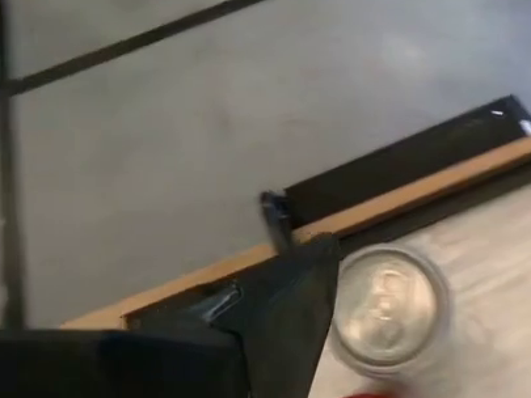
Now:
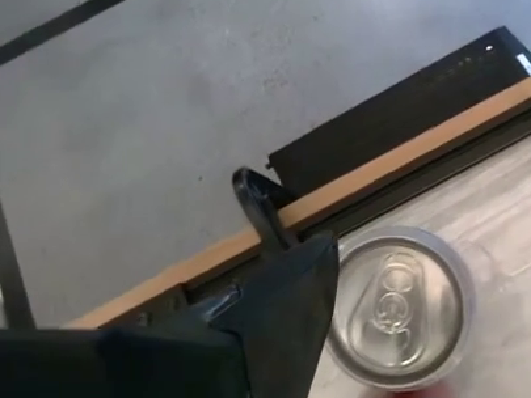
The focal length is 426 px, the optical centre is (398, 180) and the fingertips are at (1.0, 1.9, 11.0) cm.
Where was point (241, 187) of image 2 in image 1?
[267, 206]
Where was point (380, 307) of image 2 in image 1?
[374, 304]
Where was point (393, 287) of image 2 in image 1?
[386, 289]
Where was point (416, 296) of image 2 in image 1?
[404, 298]
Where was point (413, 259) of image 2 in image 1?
[405, 269]
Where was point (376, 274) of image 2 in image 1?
[373, 278]
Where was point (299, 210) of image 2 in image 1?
[312, 231]
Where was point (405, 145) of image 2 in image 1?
[408, 186]
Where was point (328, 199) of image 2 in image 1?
[337, 226]
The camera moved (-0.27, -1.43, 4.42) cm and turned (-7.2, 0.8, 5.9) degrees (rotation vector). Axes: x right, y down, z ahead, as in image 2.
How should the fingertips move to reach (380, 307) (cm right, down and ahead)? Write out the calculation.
In image 1: (374, 304)
Lens distortion: small
Corrected for the turn = (374, 304) rotated by (7.2, -0.8, -5.9) degrees = (379, 250)
Disparity in y = 250 - 307 = -57 px
Pixels from centre = 250 - 180 = 70 px
Depth = (focal length * move down - pixels from centre * move ahead) / disparity = (426 * (-1.43) - 70 * 4.42) / (-57) = (-609.18 - 309.4) / (-57) = -918.58 / (-57) = 16.1 cm
Right of the camera = (x - centre x) * depth / focal length = (380 - 398) * 16.1 / 426 = -0.7 cm
Down from the camera = (y - centre y) * depth / focal length = (307 - 180) * 16.1 / 426 = 4.8 cm
Offset = (right, down, depth) - fingertips = (-0.7, 4.8, 16.1) - (1.0, 1.9, 11.0) = (-1.7, 2.9, 5.1) cm
Would the fingertips close on that exact spot? no
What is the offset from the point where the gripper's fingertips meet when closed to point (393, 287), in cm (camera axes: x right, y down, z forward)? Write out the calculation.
In image 1: (386, 289)
Lens distortion: small
Corrected for the turn = (386, 289) rotated by (7.2, -0.8, -5.9) degrees = (389, 235)
Disparity in y = 235 - 287 = -52 px
Pixels from centre = 235 - 180 = 55 px
Depth = (focal length * move down - pixels from centre * move ahead) / disparity = (426 * (-1.43) - 55 * 4.42) / (-52) = (-609.18 - 243.1) / (-52) = -852.28 / (-52) = 16.4 cm
Right of the camera = (x - centre x) * depth / focal length = (393 - 398) * 16.4 / 426 = -0.2 cm
Down from the camera = (y - centre y) * depth / focal length = (287 - 180) * 16.4 / 426 = 4.1 cm
Offset = (right, down, depth) - fingertips = (-0.2, 4.1, 16.4) - (1.0, 1.9, 11.0) = (-1.2, 2.2, 5.4) cm
Would the fingertips close on that exact spot? no
